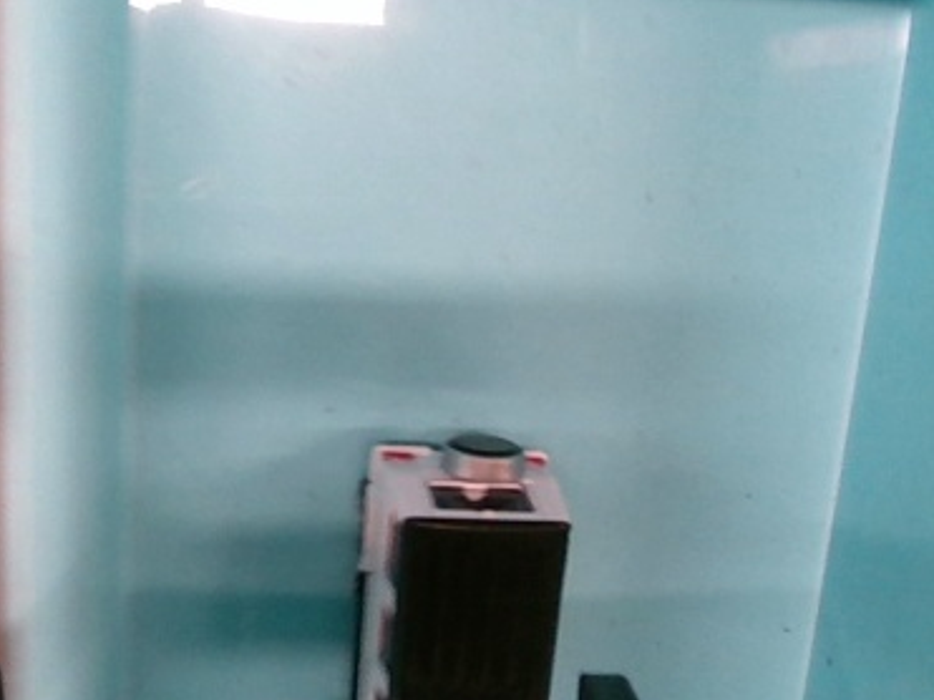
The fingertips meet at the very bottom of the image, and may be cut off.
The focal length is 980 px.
the white jeep toy @ <456, 681> offset from fingertips along pointing direction:
3.1 in
lateral correction for the white jeep toy @ <456, 681>:
Right
